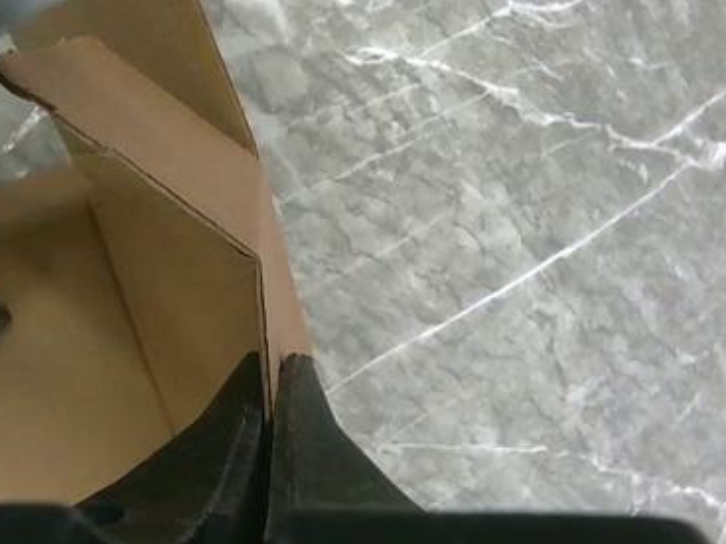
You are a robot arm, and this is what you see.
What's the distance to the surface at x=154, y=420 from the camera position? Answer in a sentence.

The surface at x=154, y=420 is at a depth of 25.5 centimetres.

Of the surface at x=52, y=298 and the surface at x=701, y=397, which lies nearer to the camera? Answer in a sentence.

Of the two, the surface at x=52, y=298 and the surface at x=701, y=397, the one nearest the camera is the surface at x=52, y=298.

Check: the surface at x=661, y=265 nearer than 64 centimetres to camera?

Yes

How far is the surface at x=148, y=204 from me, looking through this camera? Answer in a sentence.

From the viewpoint of this photo, the surface at x=148, y=204 is 20.9 centimetres away.

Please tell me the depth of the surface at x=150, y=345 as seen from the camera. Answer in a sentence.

The surface at x=150, y=345 lies at roughly 24.6 centimetres from the camera.

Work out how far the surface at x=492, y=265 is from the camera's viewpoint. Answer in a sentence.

In camera coordinates, the surface at x=492, y=265 has a depth of 32.6 centimetres.

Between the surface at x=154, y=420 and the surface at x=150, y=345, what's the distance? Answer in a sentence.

The direct distance between the surface at x=154, y=420 and the surface at x=150, y=345 works out to 2.8 centimetres.

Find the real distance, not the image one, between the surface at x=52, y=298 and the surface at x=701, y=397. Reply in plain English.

Straight-line distance, the surface at x=52, y=298 to the surface at x=701, y=397: 33.7 centimetres.

